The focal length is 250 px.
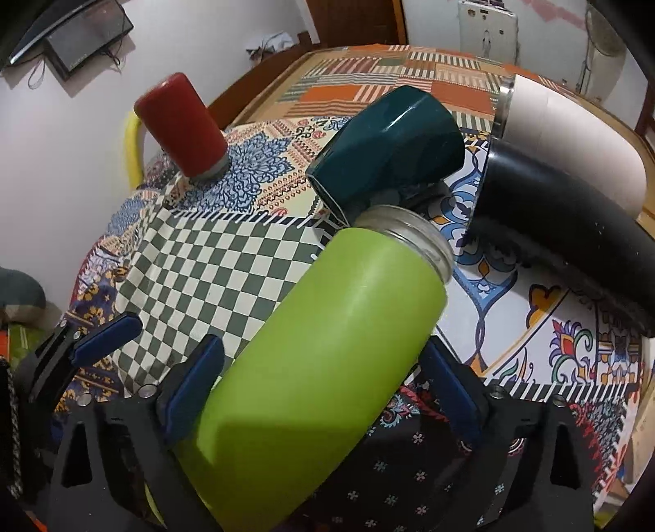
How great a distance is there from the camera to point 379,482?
9.1 centimetres

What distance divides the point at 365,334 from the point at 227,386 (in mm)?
55

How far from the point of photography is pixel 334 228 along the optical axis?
17.0 centimetres

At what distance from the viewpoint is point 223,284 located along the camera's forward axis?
172 mm

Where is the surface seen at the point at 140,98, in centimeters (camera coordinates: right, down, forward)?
(-16.5, -15.8, 14.5)

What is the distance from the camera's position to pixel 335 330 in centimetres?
8.3

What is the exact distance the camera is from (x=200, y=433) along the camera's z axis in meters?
0.07

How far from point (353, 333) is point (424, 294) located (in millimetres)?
33

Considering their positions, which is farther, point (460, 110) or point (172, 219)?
point (460, 110)

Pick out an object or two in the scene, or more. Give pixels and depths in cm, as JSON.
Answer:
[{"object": "tilted green cup", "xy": [324, 348], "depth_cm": 8.1}]

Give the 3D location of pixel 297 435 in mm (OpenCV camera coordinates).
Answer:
(-8, 55, 72)

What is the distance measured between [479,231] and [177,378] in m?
0.15

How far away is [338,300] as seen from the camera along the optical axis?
8.7cm

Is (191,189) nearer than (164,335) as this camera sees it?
No

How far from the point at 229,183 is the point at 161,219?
0.08 meters

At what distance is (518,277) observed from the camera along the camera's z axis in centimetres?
12.0

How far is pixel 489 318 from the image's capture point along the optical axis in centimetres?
11.6

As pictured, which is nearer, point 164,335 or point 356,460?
point 356,460
